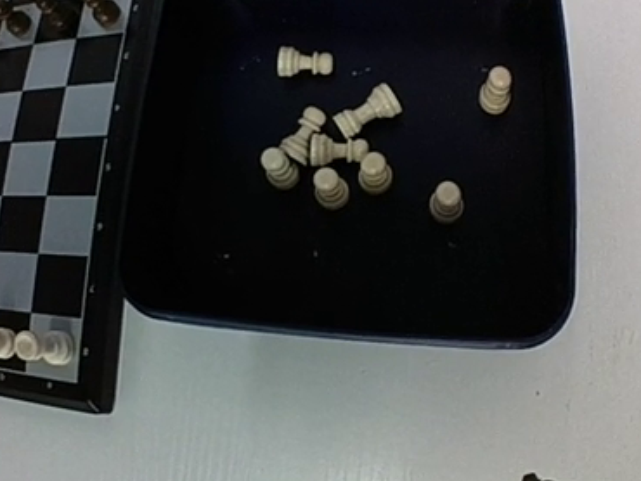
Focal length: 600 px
If I'm looking through this camera, how far away is the spot at (473, 250) (cm)?
27.0 centimeters
Please compute the straight-line distance between the spot at (302, 101) and the spot at (90, 457). (in cm)
21.5 centimeters
Along the viewing direction, how far away is the spot at (555, 339) (cm)?
25.8 centimeters
What's the distance between the spot at (33, 374) and the spot at (89, 300) (cm)?
5.1 centimeters
